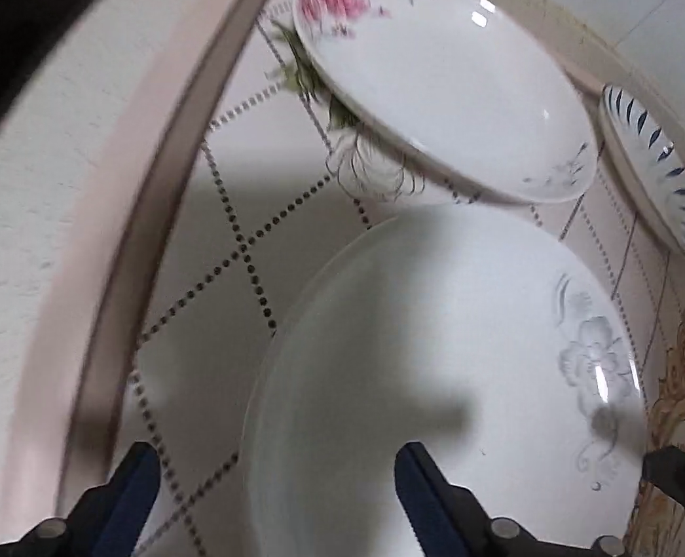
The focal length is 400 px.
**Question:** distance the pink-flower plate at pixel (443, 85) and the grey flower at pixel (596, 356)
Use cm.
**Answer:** 17.6 centimeters.

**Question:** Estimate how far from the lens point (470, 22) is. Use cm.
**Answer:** 27.2 centimeters.

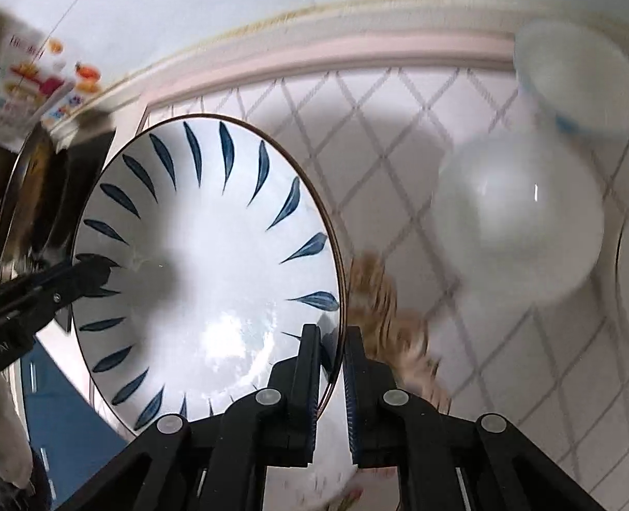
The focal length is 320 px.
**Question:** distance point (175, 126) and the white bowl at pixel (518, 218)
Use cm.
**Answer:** 25.2 centimeters.

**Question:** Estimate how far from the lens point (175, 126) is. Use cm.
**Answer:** 15.0 centimeters.

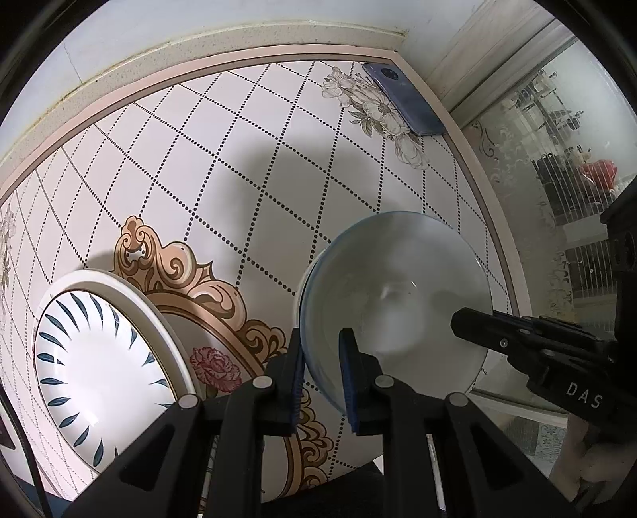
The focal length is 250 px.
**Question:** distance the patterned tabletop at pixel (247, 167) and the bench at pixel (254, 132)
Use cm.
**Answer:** 4.7 centimeters.

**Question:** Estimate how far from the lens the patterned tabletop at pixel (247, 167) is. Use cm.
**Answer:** 21.2 centimeters.

